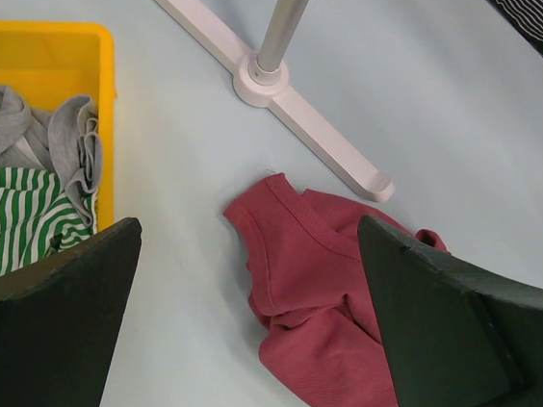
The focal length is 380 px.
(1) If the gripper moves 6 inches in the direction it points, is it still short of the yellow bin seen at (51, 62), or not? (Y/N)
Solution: Y.
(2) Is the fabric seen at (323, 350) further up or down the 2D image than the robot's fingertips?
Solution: Down.
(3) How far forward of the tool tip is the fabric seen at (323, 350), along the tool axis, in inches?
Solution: 0.3
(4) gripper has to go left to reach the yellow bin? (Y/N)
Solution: Y.
